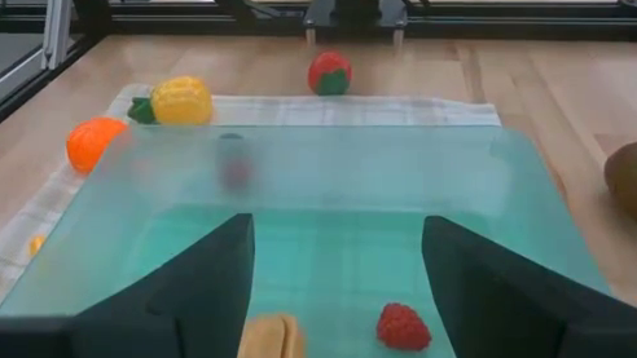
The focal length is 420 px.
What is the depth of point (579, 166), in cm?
32.9
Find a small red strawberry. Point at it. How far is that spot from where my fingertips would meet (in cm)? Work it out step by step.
Where the fingertips would meet: at (336, 248), depth ≈ 10.9 cm
Small red strawberry: at (403, 332), depth ≈ 21.1 cm
Ahead = object depth - fingertip depth = 21.1 - 10.9 = 10.2 cm
Right of the fingertips ≈ 4.4 cm
Down from the fingertips ≈ 6.0 cm
Total distance = sqrt(ahead^2 + right^2 + down^2) = sqrt(10.2^2 + 4.4^2 + 6.0^2) = 12.6 cm
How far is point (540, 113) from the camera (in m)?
0.386
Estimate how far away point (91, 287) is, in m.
0.241
